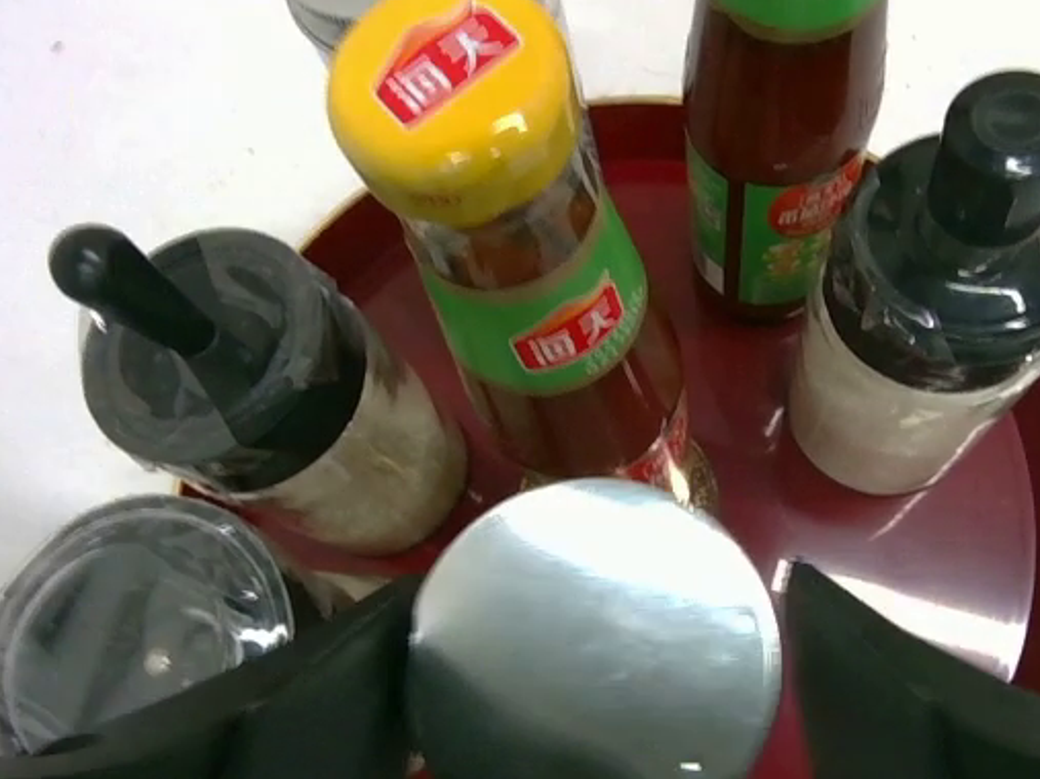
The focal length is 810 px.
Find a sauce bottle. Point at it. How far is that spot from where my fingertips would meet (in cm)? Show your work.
Where the fingertips would meet: at (608, 587), depth ≈ 14.9 cm
Sauce bottle: at (784, 56), depth ≈ 17.8 cm
Ahead = object depth - fingertip depth = 17.8 - 14.9 = 2.9 cm
Right of the fingertips ≈ 3.8 cm
Down from the fingertips ≈ -11.4 cm
Straight-line distance = √(ahead² + right² + down²) = √(2.9² + 3.8² + (-11.4)²) = 12.4 cm
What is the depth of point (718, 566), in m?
0.116
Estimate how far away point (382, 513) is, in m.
0.249
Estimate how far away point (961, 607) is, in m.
0.260
